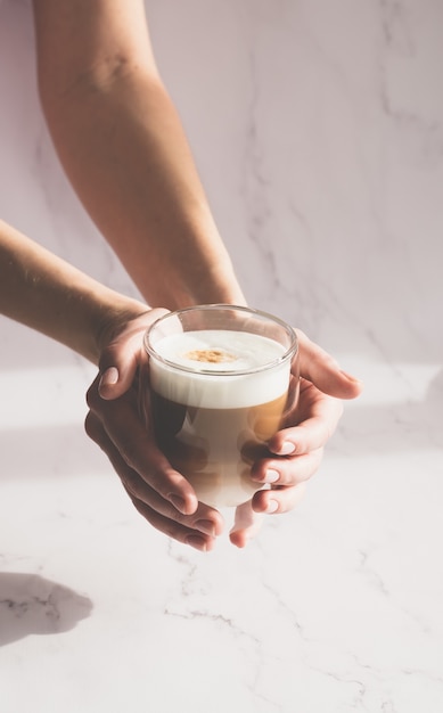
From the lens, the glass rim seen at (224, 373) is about twenty-eight inches away.
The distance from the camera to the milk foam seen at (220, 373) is twenty-eight inches.
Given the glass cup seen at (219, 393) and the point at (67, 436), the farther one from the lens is the point at (67, 436).
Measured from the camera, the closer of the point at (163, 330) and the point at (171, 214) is the point at (163, 330).
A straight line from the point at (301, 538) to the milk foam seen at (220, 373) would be ten inches long.
